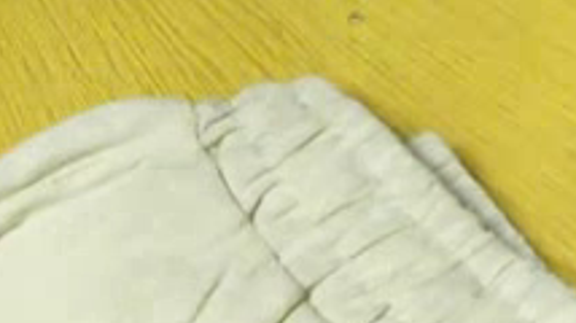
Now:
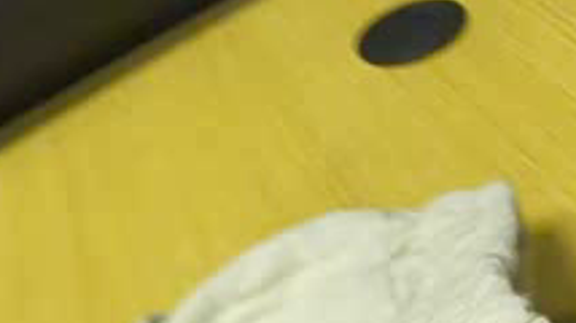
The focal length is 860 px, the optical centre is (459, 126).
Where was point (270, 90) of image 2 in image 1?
out of view
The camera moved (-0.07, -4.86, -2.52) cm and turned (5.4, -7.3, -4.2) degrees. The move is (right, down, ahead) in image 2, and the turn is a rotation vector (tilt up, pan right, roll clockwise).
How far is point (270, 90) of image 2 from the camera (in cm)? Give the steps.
Same point in image 1: out of view, so can't triangulate
Depth by eye ≈ 40.8 cm
